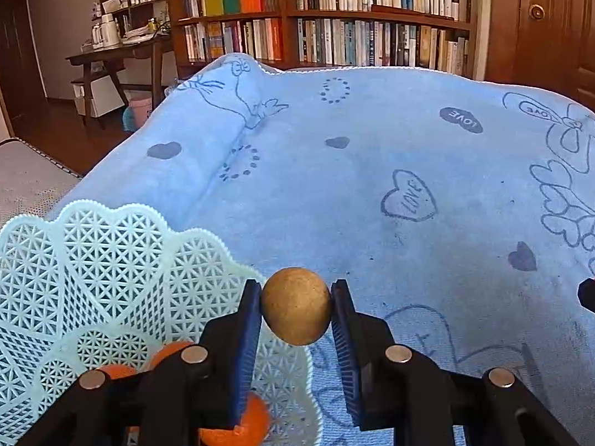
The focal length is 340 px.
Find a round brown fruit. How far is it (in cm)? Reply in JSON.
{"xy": [296, 312], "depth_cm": 10.8}
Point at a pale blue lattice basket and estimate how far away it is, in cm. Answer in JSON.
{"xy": [37, 286], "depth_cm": 16.2}
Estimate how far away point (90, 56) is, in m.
2.019
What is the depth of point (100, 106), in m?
2.590
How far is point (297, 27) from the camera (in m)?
1.419
